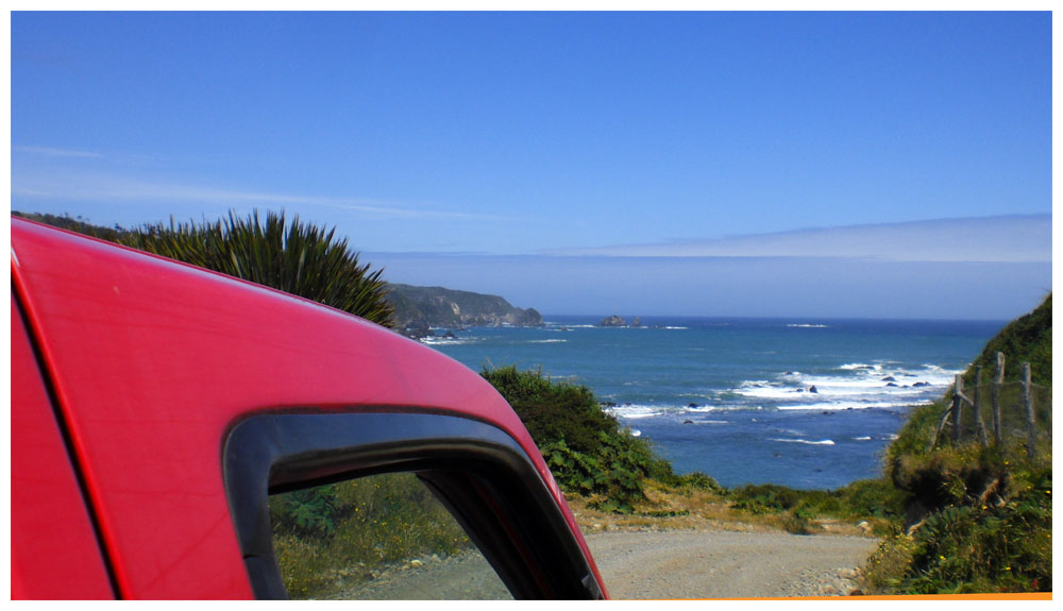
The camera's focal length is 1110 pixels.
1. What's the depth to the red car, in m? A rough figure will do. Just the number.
1.4
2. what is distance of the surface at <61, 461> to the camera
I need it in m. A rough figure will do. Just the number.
1.3
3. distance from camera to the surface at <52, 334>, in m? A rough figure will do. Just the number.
1.3
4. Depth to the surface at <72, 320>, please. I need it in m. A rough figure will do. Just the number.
1.3
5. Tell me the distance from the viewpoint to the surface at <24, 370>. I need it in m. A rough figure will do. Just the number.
1.3
